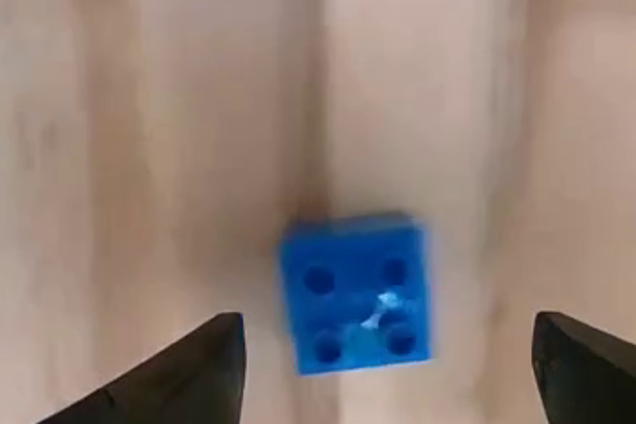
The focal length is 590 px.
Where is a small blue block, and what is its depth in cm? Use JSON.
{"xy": [357, 293], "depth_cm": 12.8}
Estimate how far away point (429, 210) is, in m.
0.147
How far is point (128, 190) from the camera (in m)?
0.143
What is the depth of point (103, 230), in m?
0.145
